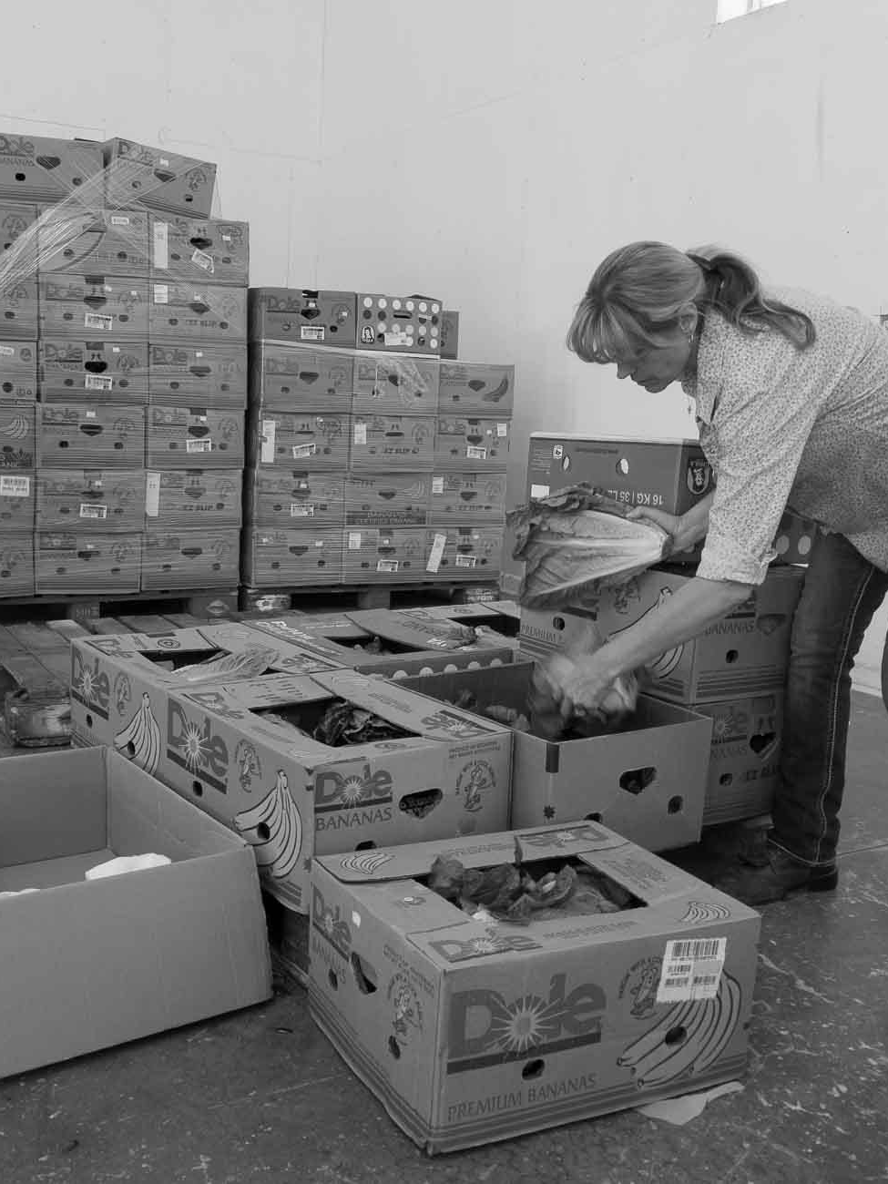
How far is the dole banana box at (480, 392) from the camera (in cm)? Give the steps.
Edge pixels: (438, 389), (514, 389)
Physical span ≈ 38.4 cm
Apparent span = 514 - 438 = 76 px
Focal length ≈ 1180 px
Distance = focal length * physical span / apparent span = 1180 * 38.4 / 76 = 596.2 cm
